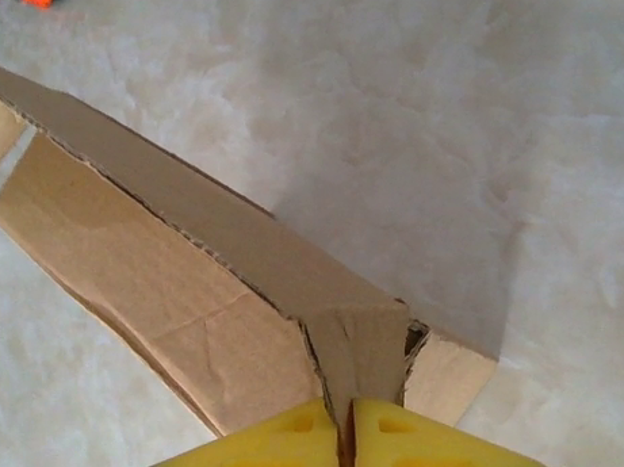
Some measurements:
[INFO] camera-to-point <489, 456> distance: 6.9 cm
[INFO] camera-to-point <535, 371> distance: 24.0 cm
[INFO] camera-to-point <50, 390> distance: 38.2 cm
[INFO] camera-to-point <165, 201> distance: 12.5 cm
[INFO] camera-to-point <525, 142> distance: 26.2 cm
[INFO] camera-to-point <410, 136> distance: 29.3 cm
